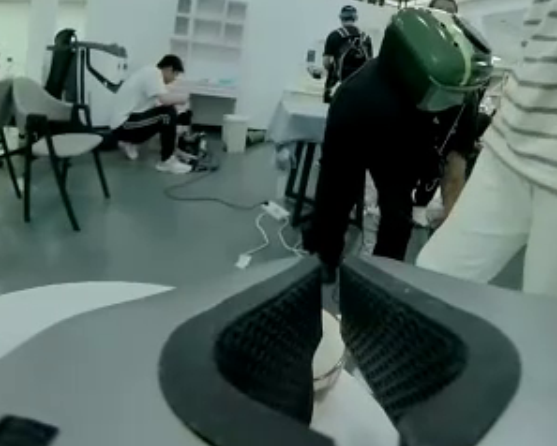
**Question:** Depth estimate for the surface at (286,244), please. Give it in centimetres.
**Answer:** 193.7 cm

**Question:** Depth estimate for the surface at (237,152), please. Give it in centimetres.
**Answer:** 359.7 cm

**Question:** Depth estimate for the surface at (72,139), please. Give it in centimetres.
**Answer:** 170.2 cm

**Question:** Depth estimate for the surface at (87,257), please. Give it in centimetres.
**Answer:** 158.2 cm

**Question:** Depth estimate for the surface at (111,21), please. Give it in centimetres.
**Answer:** 331.5 cm

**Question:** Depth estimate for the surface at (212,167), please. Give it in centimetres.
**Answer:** 304.0 cm

